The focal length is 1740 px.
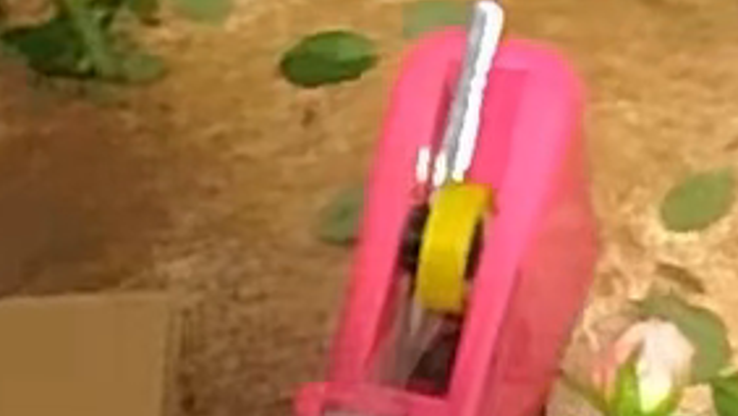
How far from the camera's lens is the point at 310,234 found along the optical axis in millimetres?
732

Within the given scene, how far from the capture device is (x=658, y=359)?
656 millimetres

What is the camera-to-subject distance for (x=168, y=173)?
0.766 m

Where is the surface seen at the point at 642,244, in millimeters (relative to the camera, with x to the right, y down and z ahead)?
(114, 15, 720)

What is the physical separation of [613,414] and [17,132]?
0.303 meters

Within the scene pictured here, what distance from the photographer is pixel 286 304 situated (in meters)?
0.719

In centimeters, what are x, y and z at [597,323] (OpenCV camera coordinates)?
(9.1, 4.6, 68.7)

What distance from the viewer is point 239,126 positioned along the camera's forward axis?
77.3cm

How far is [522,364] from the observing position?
0.655 metres

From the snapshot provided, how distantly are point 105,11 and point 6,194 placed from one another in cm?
9.6

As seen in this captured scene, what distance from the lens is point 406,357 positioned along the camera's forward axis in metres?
0.628

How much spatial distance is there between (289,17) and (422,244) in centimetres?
22.0

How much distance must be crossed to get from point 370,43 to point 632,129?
0.125 metres

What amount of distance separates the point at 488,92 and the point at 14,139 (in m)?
0.242

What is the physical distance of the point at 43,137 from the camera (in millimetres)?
782

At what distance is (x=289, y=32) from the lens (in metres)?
0.804

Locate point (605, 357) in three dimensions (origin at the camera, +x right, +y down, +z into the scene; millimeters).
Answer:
(89, 56, 653)
